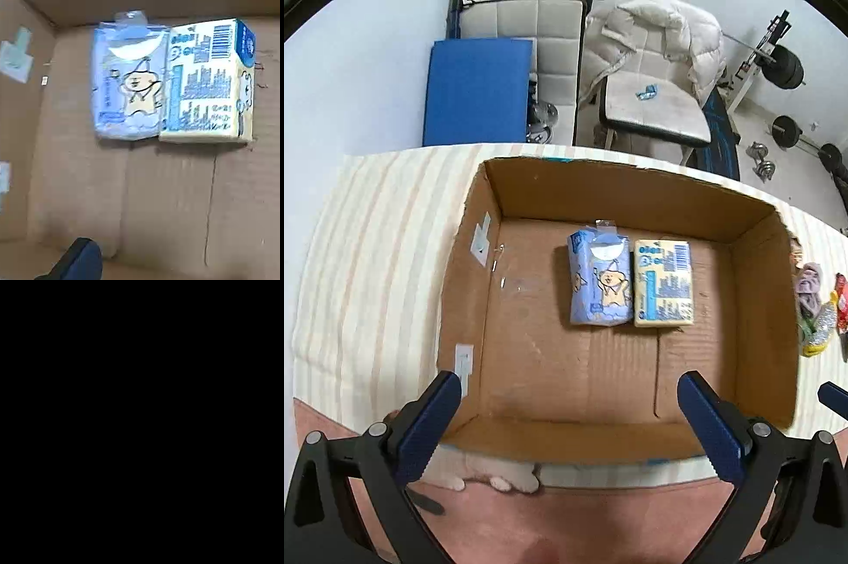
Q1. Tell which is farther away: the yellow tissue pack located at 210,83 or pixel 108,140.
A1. Pixel 108,140

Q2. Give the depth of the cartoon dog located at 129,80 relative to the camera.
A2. 0.290 meters

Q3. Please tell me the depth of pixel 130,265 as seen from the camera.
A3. 0.293 meters

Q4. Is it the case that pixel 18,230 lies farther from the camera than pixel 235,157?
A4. Yes

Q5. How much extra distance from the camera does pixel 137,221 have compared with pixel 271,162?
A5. 0.042 meters

